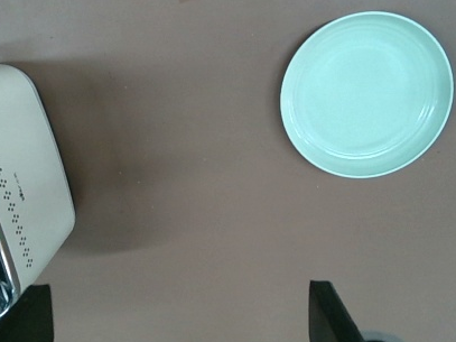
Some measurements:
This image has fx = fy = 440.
* **the blue plate at pixel (x=368, y=95) distance from viewpoint:** 52.4 cm
* **true width of the blue plate at pixel (x=368, y=95):** 20.0 cm
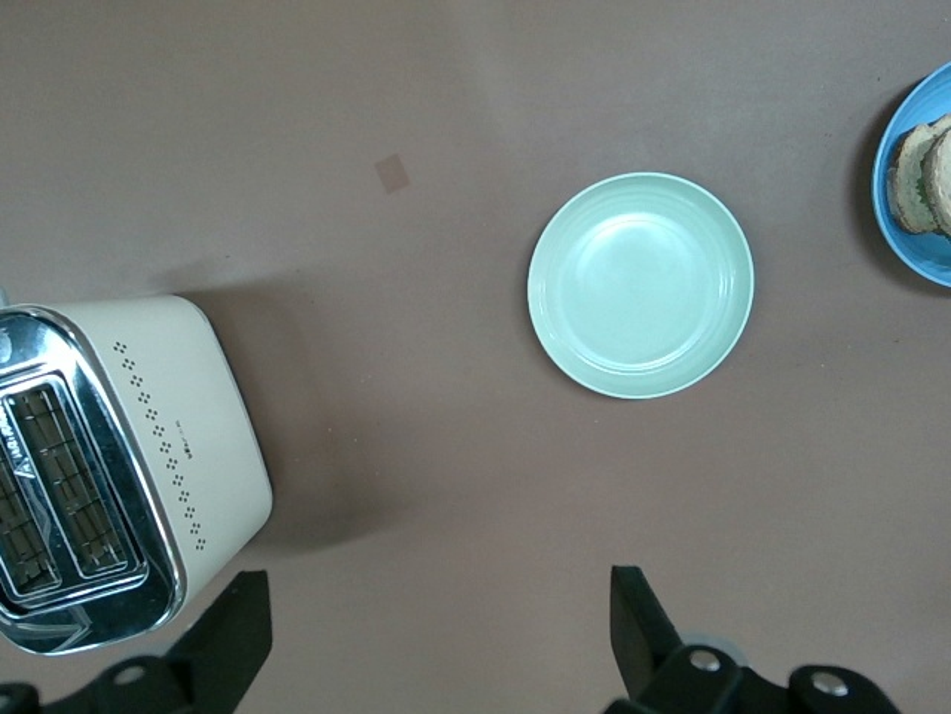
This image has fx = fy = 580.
* **the toaster distance from viewpoint:** 39.4 cm
